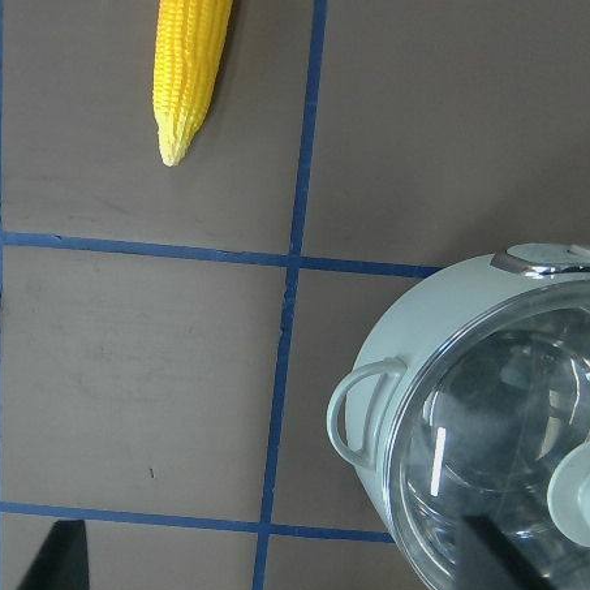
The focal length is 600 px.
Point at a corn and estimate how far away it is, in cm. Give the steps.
Pixel: (188, 72)
Edge pixels: (154, 79), (214, 84)
Span in pixels = sqrt((214 - 154)**2 + (84 - 79)**2) = 60 px
True span ~ 4.3 cm
Distance = focal length * true span / span in pixels = 600 * 4.3 / 60 = 43.0 cm
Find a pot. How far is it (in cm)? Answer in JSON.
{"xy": [425, 327], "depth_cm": 38.9}
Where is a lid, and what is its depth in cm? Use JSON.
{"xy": [503, 417], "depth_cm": 44.6}
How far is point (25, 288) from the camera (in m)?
0.496
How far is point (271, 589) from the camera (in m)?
0.548
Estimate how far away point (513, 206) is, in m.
0.473
